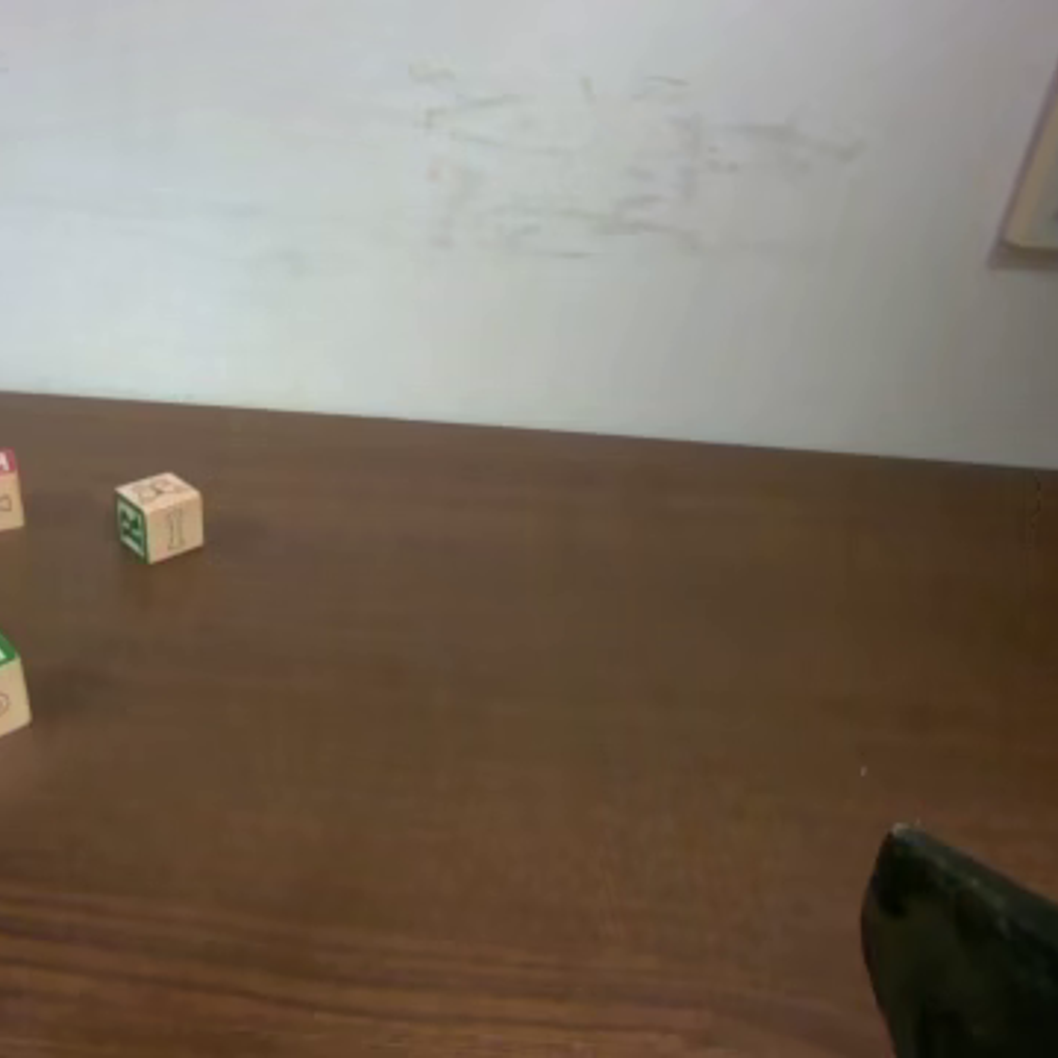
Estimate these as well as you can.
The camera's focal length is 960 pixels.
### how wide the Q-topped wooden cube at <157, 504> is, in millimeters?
38 millimeters

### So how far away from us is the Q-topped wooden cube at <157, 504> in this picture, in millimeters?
450 millimeters

